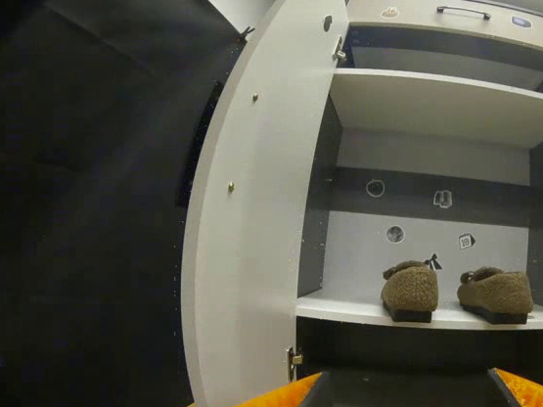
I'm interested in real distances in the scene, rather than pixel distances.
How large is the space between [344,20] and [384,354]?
81.1cm

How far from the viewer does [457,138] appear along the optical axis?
0.617 m

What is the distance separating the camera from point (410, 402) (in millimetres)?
399

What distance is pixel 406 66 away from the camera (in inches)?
24.37

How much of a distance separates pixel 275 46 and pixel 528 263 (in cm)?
68.2

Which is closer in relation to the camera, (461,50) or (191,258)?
(191,258)

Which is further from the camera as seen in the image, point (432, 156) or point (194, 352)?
point (432, 156)

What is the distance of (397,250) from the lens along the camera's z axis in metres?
0.641

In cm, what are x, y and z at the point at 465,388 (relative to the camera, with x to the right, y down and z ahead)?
(33.0, 40.8, 41.1)

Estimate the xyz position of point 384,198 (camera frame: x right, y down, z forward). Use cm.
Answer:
(25.3, -1.6, 67.0)

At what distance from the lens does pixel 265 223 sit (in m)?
0.350

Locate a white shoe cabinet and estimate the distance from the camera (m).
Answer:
(452, 103), 0.484 m

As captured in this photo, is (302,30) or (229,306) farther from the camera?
(302,30)

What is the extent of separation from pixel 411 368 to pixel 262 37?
727 millimetres

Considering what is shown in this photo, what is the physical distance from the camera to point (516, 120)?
45.5 cm

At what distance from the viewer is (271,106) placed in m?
0.325

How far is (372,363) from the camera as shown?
60.2cm

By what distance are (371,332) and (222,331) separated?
0.485m
